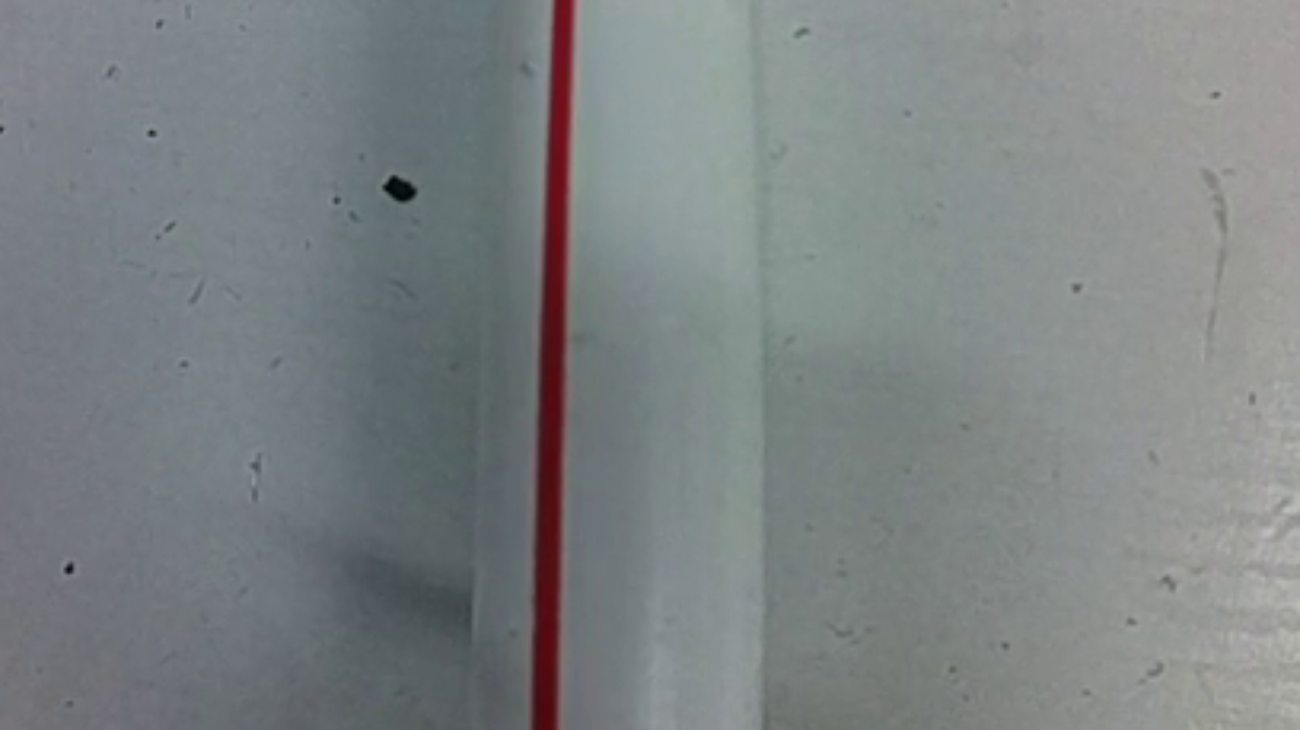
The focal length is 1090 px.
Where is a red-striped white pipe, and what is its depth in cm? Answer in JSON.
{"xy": [616, 607], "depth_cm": 8.6}
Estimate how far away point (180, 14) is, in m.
0.170
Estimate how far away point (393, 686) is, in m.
0.117
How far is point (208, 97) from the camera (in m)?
0.160
